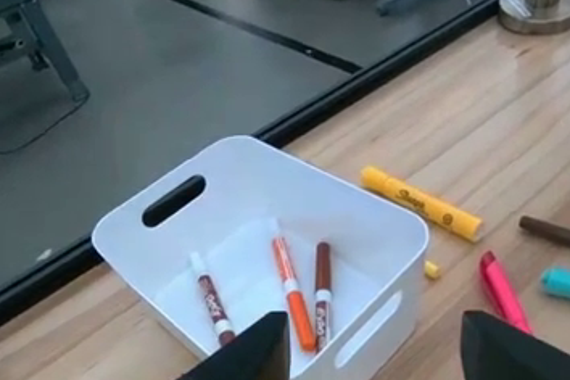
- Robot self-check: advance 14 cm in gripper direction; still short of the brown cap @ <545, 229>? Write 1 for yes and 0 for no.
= 1
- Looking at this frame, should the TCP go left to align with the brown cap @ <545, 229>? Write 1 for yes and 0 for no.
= 0
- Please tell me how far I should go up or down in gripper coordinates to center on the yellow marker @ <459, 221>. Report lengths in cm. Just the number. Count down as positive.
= 6.1
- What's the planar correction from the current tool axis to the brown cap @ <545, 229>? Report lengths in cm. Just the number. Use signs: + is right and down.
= 14.7, 6.4
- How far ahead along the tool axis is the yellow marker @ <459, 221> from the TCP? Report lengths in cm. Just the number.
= 28.4
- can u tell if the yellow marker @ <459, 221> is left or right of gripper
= right
